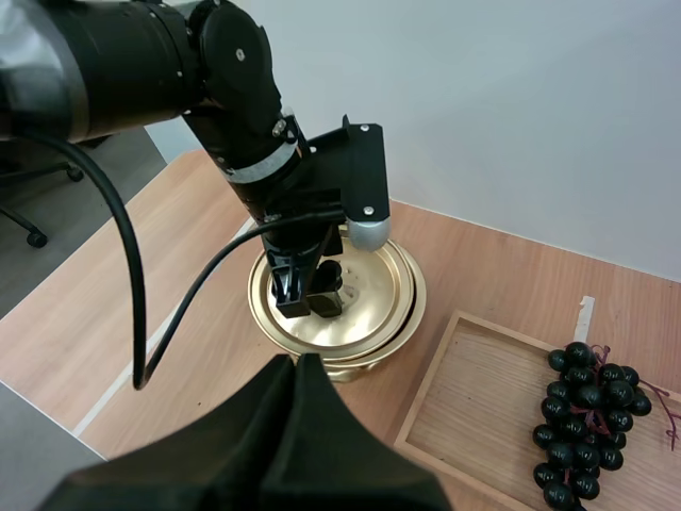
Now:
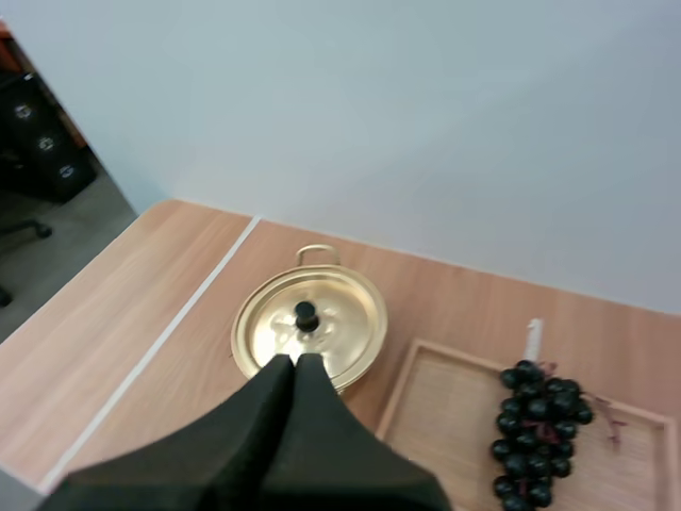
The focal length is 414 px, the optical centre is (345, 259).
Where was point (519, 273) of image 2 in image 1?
[573, 245]
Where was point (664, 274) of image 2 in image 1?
out of view
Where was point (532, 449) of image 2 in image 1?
[580, 438]
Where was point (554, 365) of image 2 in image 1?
[608, 349]
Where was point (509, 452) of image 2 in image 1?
[553, 440]
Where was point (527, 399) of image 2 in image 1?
[577, 384]
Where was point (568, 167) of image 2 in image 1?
[654, 128]
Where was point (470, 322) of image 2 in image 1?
[515, 295]
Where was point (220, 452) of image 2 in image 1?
on the gripper
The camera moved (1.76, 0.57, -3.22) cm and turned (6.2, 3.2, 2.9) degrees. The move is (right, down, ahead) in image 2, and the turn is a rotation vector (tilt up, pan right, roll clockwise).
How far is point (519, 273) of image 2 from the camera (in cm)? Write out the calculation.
In image 1: (573, 245)
Lens distortion: small
Corrected for the turn = (573, 245) rotated by (-6.2, -3.2, -2.9) degrees = (544, 279)
Disparity in x = 544 - 519 = 25 px
Pixels from centre = 544 - 345 = 199 px
Depth = (focal length × move right - pixels from centre × move ahead) / disparity = (414 × 1.76 - 199 × (-3.22)) / 25 = (728.64 - (-640.78)) / 25 = 1369.42 / 25 = 54.8 cm
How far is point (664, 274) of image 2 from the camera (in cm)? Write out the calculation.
In image 1: out of view, so can't triangulate
Depth ≈ 45.4 cm
